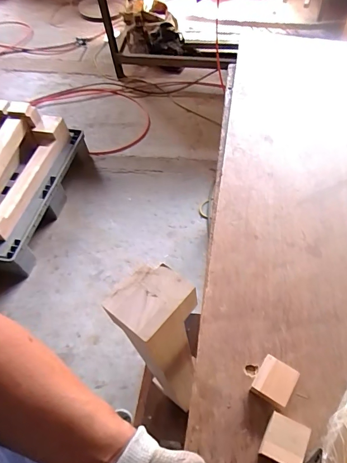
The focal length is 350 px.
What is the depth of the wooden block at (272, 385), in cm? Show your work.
Opposite edges: (256, 371), (292, 393)
True size ~ 6.9 cm
Size in the image = sqrt((292 - 256)**2 + (393 - 371)**2) = 42 px
Depth = focal length * true size / size in the image = 350 * 6.9 / 42 = 57.5 cm
